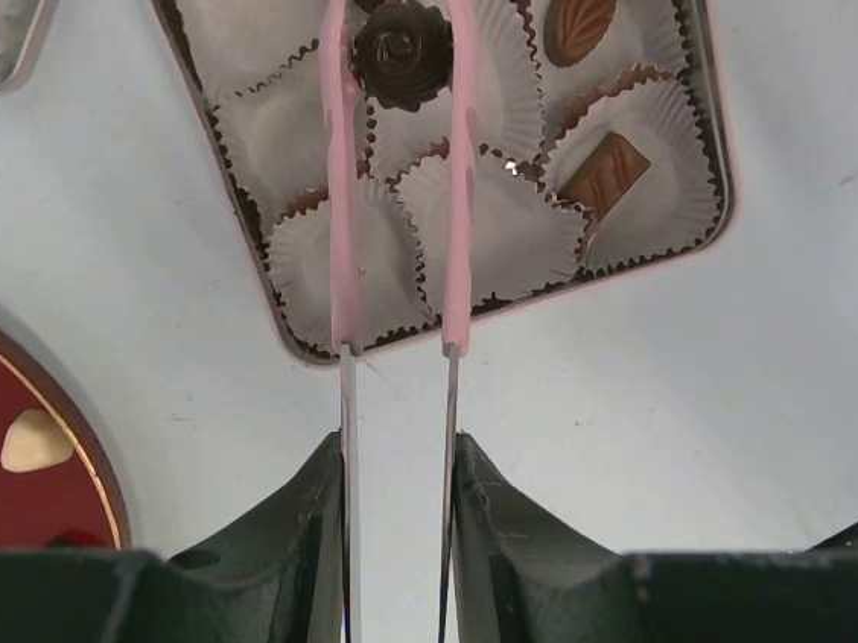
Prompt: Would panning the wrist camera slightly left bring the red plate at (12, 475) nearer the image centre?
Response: yes

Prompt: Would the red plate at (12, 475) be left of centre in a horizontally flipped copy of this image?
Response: no

